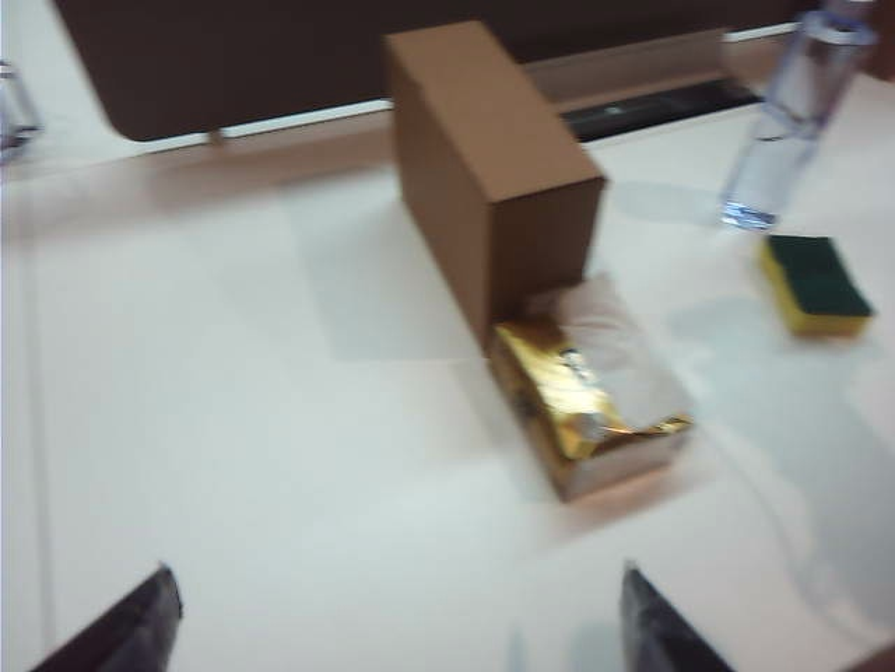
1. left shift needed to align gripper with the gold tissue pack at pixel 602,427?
No
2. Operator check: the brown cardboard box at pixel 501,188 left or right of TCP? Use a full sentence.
To grasp the brown cardboard box at pixel 501,188, the jaws have to slide right.
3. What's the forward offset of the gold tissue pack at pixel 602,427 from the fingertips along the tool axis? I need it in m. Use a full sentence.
For the fingertips to be even with the gold tissue pack at pixel 602,427, the arm must advance 0.295 m.
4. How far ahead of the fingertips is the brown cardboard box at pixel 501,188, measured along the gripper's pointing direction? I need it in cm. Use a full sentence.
Looking down the gripper's axis, the fingertips are behind the brown cardboard box at pixel 501,188 by 36.4 cm.
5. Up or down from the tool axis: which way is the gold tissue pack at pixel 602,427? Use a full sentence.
To aim directly at the gold tissue pack at pixel 602,427, the end effector must shift, in its own frame, down.
